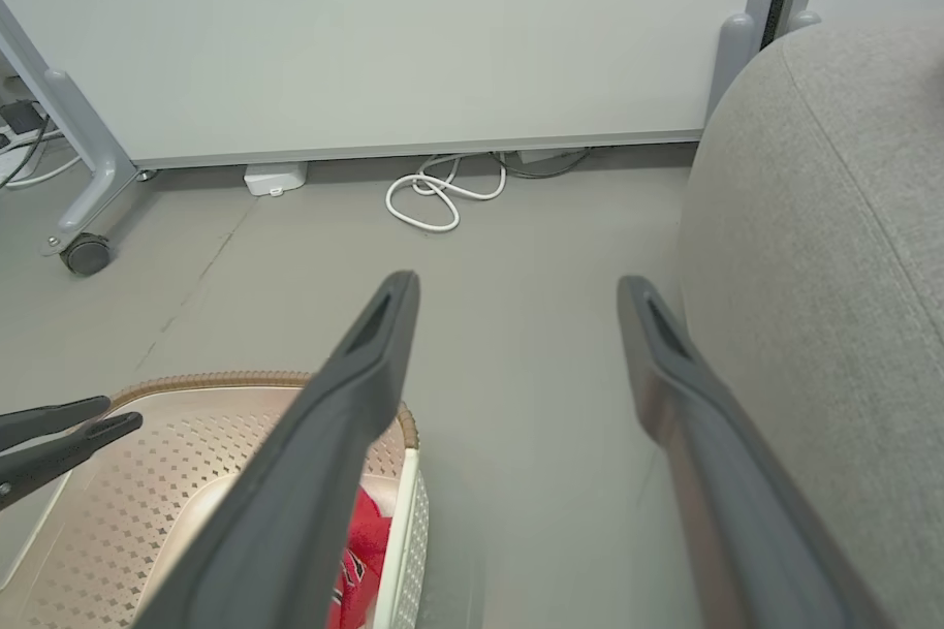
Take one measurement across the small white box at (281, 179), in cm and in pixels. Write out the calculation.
Physical size ≈ 9.8 cm
Edge pixels: (245, 181), (306, 178)
Size in the image = sqrt((306 - 245)^2 + (181 - 178)^2) = 61 px
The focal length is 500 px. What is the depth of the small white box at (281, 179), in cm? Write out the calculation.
Depth = focal length * physical size / size in the image = 500 * 9.8 / 61 = 80.3 cm
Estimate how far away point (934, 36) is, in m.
0.293
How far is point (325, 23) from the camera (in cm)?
64.0
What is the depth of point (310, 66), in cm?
68.3
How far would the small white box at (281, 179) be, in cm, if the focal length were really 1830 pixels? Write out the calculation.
Depth = focal length * physical size / size in the image = 1830 * 9.8 / 61 = 294.0 cm
